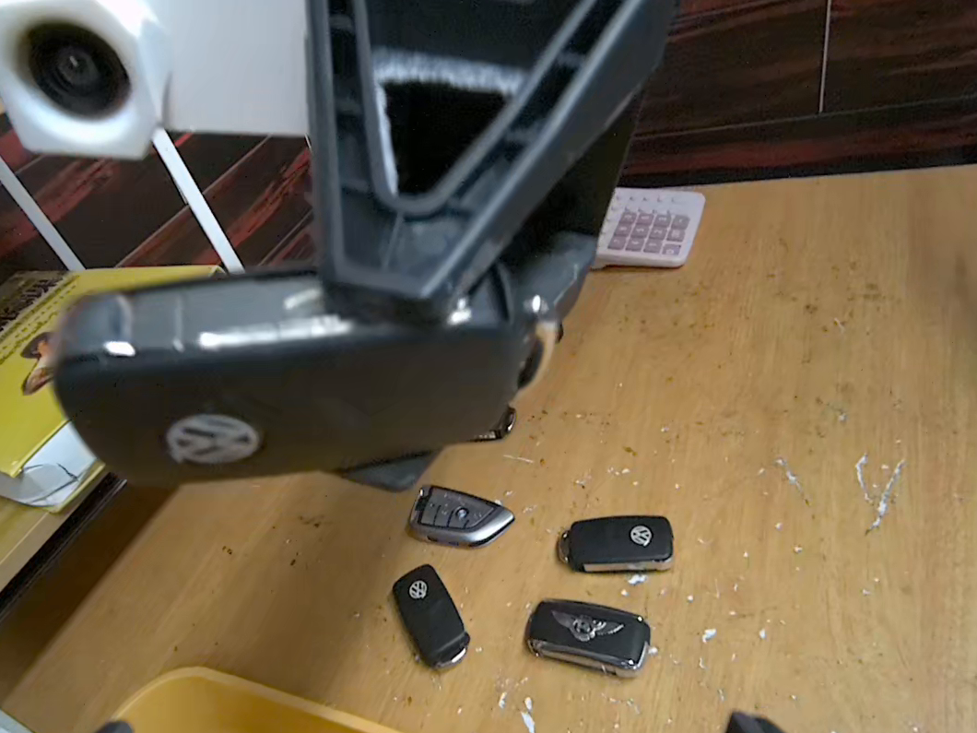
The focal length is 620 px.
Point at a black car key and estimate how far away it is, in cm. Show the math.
Pixel: (421, 596)
Opposite edges: (408, 573), (453, 663)
Size in pixels = sqrt((453 - 408)**2 + (663 - 573)**2) = 101 px
Actual size ~ 6.2 cm
Distance = focal length * actual size / size in pixels = 620 * 6.2 / 101 = 38.1 cm
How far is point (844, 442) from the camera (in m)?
0.408
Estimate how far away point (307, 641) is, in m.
0.430
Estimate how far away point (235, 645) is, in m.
0.445
